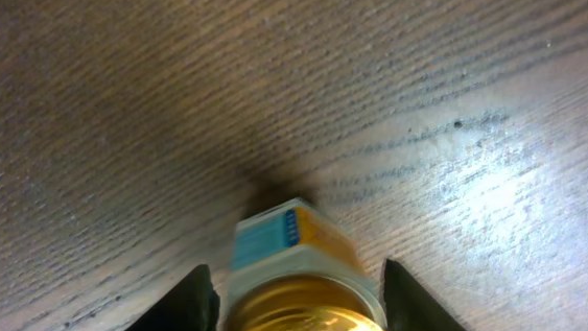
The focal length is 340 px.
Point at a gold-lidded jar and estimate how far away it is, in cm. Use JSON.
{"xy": [303, 312], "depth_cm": 6.8}
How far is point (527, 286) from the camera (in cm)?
13.2
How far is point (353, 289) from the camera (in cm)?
7.6
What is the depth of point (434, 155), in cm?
11.4
